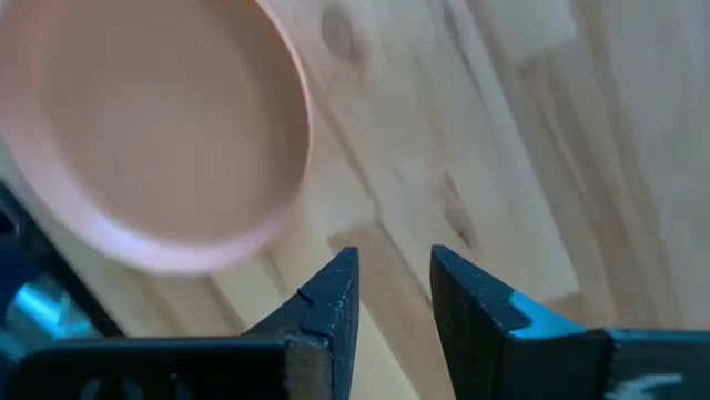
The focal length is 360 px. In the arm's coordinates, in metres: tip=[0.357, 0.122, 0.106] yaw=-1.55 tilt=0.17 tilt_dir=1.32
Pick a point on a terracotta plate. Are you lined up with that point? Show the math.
Terracotta plate: at (156, 116)
Where the gripper would land: (410, 174)
Offset right in the image ≈ -0.154 m
Offset up in the image ≈ 0.032 m
Image right, in the arm's axes = (cos(yaw), sin(yaw)) = (cos(-1.55), sin(-1.55)) = (0.021, -1.000)
Image up, in the arm's axes = (-sin(yaw), cos(yaw)) = (1.000, 0.021)
Move = offset right × image right + offset up × image up = -0.154 × (0.021, -1.000) + 0.032 × (1.000, 0.021) = (0.029, 0.155) m
New position = tip + move = (0.357, 0.122) + (0.029, 0.155) = (0.386, 0.277) m
Distance to move = √(0.029² + 0.155²) = 0.158 m
Lined up (within 0.02 m)? 0.158 ≥ 0.02, so no
